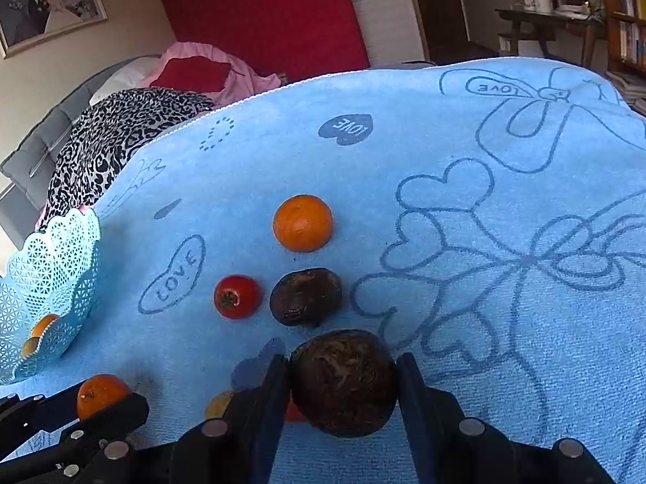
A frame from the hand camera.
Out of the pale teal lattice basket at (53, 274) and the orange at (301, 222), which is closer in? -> The orange is closest.
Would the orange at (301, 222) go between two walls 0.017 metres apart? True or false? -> false
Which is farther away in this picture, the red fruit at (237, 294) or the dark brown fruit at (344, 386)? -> That's the red fruit.
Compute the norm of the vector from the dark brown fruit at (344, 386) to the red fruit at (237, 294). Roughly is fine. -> It comes to 11 centimetres.
